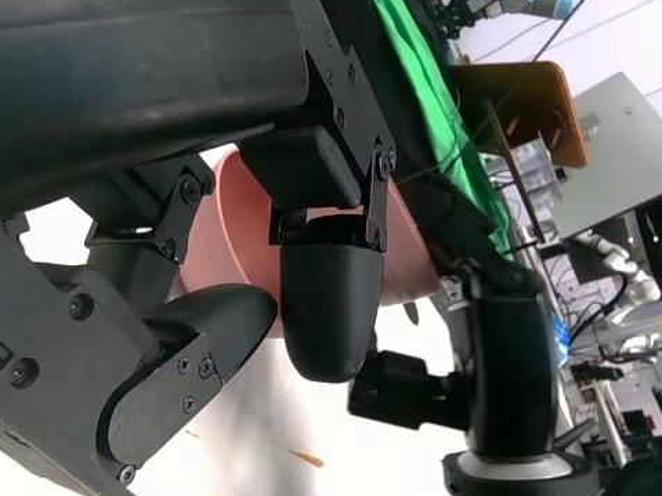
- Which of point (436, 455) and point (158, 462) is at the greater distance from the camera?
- Point (436, 455).
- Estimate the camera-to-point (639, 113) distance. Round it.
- 61 inches.
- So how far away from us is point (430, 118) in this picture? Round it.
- 41 inches.
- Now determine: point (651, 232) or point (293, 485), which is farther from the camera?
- Point (651, 232).
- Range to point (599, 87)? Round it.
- 68 inches.
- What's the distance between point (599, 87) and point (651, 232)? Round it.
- 147 inches.
